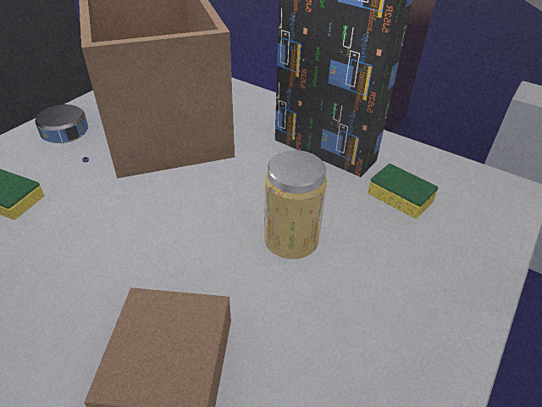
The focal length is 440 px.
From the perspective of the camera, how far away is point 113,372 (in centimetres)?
43.1

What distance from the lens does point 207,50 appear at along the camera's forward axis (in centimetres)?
63.9

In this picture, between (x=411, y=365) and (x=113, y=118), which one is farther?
(x=113, y=118)

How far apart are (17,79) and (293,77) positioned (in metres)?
0.820

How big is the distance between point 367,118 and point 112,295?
43.9 centimetres

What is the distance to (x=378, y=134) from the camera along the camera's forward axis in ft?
2.372

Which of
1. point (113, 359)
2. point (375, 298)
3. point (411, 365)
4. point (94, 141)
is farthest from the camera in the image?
point (94, 141)

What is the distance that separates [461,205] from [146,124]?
19.96 inches

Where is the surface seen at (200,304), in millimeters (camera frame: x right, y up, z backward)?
(-78, -112, -491)

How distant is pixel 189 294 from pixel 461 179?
502mm

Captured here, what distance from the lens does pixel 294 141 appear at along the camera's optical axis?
0.792m

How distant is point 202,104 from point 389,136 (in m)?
0.361

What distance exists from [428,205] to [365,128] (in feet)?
0.502

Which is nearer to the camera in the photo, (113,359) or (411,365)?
(113,359)

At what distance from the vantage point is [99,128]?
0.839 meters

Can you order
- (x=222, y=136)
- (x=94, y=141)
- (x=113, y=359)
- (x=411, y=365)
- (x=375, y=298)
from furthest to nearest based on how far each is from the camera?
(x=94, y=141), (x=222, y=136), (x=375, y=298), (x=411, y=365), (x=113, y=359)

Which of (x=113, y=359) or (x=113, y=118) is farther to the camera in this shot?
(x=113, y=118)

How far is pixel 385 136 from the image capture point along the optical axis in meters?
0.840

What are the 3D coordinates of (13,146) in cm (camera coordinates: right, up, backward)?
(-45.9, 10.2, -79.1)

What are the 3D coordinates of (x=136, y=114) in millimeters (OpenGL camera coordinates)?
(-202, 134, -668)

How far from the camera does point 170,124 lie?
27.45 inches

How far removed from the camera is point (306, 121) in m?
0.750

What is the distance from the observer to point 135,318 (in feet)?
1.564
